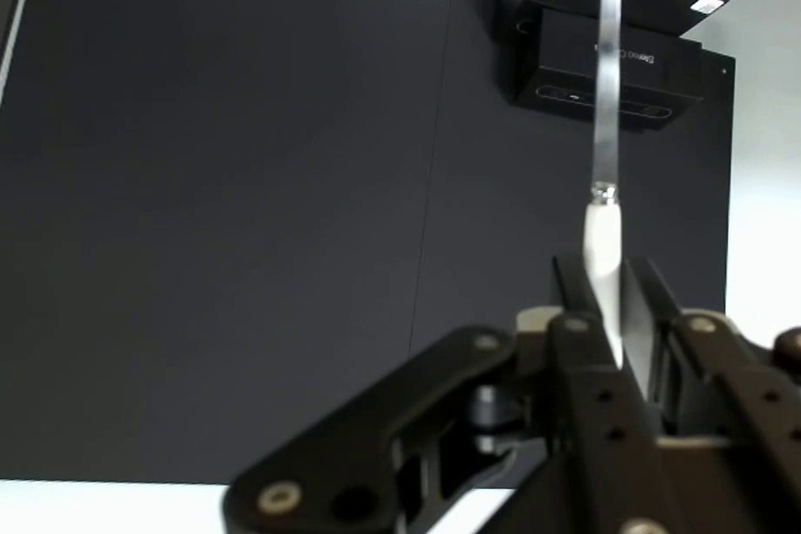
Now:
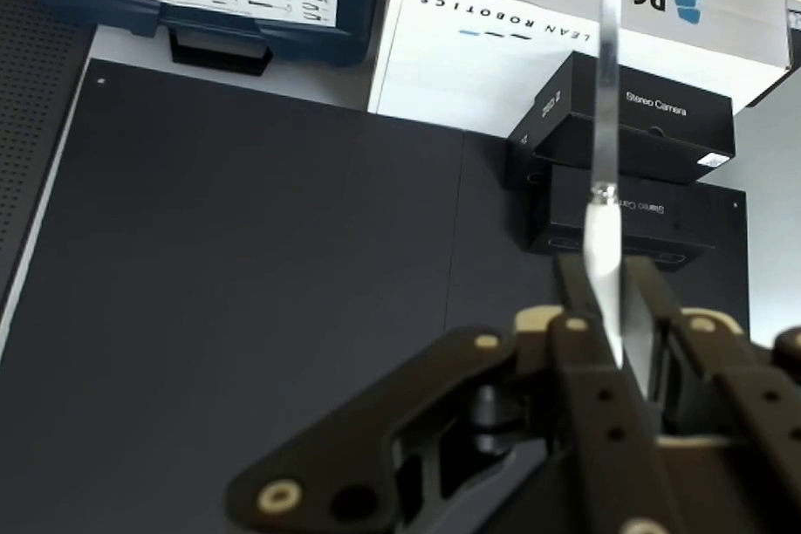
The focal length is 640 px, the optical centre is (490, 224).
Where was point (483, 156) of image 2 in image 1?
[472, 5]
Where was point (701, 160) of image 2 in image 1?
[694, 4]
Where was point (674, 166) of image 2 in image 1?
[668, 12]
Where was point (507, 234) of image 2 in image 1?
[495, 87]
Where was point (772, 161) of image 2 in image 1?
[764, 32]
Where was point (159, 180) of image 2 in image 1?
[134, 13]
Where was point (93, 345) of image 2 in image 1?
[76, 177]
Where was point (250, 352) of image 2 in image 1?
[237, 191]
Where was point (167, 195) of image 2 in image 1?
[144, 29]
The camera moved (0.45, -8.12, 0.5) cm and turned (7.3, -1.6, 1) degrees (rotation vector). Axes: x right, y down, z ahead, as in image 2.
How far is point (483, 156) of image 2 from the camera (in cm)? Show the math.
Match in image 1: (472, 5)
Lens distortion: small
With the camera's turn undone = (472, 5) rotated by (-7.3, 1.6, -1) degrees = (487, 93)
Disparity in y = 93 − 156 = -63 px
Pixels from centre = 93 − 224 = -131 px
Depth = (focal length × move down − pixels from centre × move ahead) ÷ disparity = (640 × (-8.12) − (-131) × 0.5) ÷ (-63) = (-5196.8 − (-65.5)) ÷ (-63) = -5131.3 ÷ (-63) = 81.4 cm
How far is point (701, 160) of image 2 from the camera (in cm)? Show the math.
Match in image 1: (694, 4)
Lens distortion: small
With the camera's turn undone = (694, 4) rotated by (-7.3, 1.6, -1) degrees = (703, 87)
Disparity in y = 87 − 160 = -73 px
Pixels from centre = 87 − 224 = -137 px
Depth = (focal length × move down − pixels from centre × move ahead) ÷ disparity = (640 × (-8.12) − (-137) × 0.5) ÷ (-73) = (-5196.8 − (-68.5)) ÷ (-73) = -5128.3 ÷ (-73) = 70.3 cm
